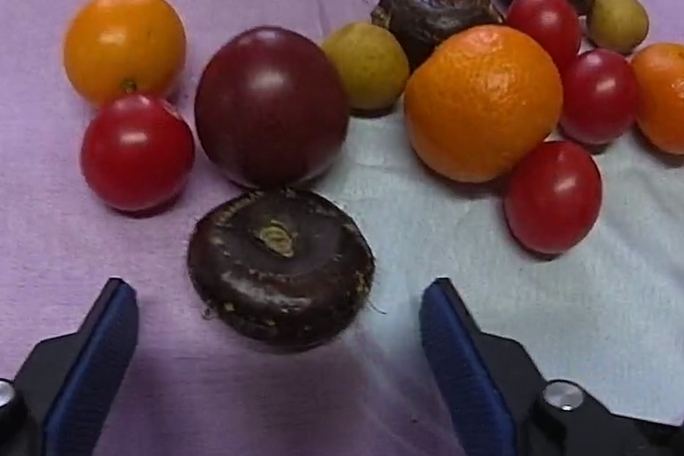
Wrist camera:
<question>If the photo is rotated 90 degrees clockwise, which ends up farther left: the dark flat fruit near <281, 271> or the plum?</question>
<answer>the dark flat fruit</answer>
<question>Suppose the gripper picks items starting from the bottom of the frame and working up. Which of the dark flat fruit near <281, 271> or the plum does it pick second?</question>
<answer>the plum</answer>
